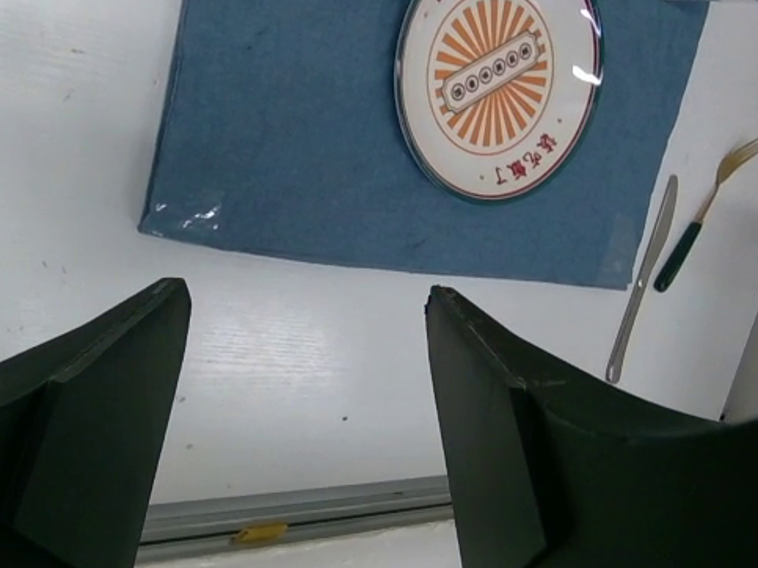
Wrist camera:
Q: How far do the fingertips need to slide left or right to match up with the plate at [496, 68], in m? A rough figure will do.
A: 0.13 m to the right
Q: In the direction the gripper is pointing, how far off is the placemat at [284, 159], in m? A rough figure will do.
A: 0.21 m
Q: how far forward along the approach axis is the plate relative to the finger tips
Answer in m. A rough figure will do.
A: 0.31 m
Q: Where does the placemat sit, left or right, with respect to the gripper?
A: Left
